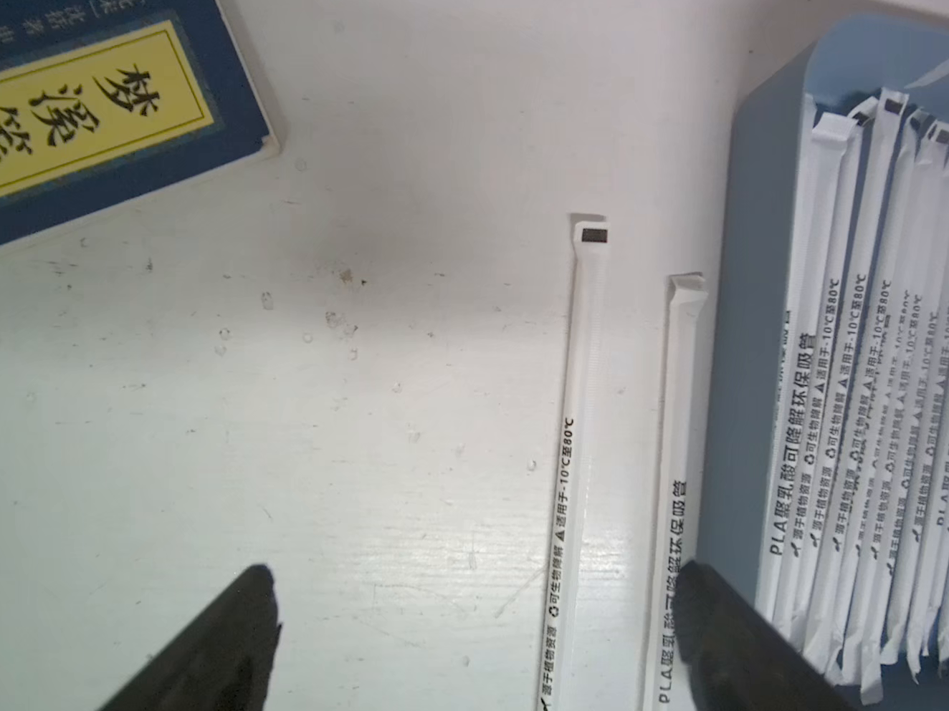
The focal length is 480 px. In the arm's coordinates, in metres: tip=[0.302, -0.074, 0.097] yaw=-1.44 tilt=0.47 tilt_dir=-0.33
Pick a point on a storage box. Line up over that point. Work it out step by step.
Storage box: at (767, 206)
Going straight down, the gripper lands at: (438, 448)
Gap right in the picture ≈ 0.118 m
Gap up in the picture ≈ 0.083 m
Picture right, in the arm's axes = (cos(yaw), sin(yaw)) = (cos(-1.44), sin(-1.44)) = (0.130, -0.991)
Picture up, in the arm's axes = (-sin(yaw), cos(yaw)) = (0.991, 0.130)
Move = gap right * picture right + gap up * picture up = 0.118 * (0.130, -0.991) + 0.083 * (0.991, 0.130) = (0.098, -0.106) m
Goal = tip + move = (0.302, -0.074) + (0.098, -0.106) = (0.400, -0.180) m
Length of the move = sqrt(0.098^2 + (-0.106)^2) = 0.144 m
Lined up to begin with (within 0.02 m)? 0.144 >= 0.02, so no
